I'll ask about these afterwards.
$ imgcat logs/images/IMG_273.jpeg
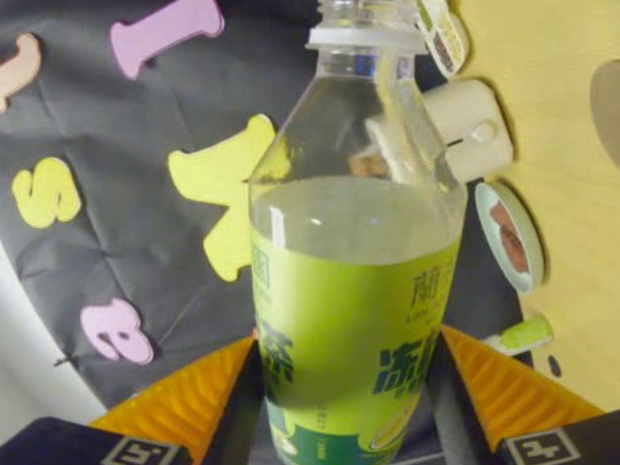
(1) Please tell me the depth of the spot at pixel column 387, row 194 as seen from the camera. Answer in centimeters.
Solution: roughly 9.8 cm
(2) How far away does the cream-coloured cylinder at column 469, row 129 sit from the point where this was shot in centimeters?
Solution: roughly 46.7 cm
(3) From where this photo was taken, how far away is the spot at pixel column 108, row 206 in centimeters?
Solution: roughly 99.9 cm
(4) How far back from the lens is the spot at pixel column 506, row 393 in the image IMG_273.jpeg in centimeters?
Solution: roughly 10.0 cm
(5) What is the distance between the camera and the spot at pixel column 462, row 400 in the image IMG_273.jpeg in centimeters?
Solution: roughly 10.1 cm
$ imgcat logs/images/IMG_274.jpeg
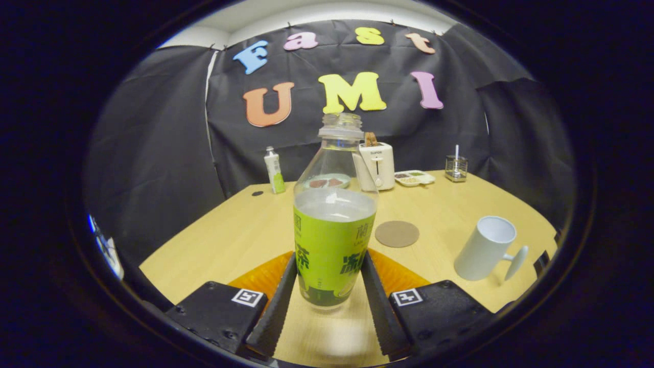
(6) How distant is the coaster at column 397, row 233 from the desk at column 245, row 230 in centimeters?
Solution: roughly 37.8 cm
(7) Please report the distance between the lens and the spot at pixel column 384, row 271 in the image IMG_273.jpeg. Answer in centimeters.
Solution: roughly 9.9 cm
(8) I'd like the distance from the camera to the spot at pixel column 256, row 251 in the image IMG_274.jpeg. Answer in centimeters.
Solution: roughly 30.5 cm
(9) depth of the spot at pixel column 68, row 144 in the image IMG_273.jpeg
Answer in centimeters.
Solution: roughly 95.6 cm
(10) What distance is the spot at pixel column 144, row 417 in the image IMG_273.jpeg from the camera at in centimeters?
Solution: roughly 9.8 cm
